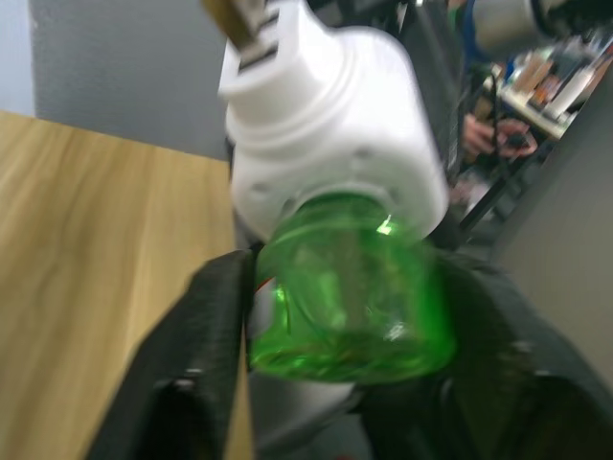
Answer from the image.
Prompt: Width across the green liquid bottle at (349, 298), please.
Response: 4.1 centimeters

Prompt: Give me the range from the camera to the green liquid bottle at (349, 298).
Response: 7.3 centimeters

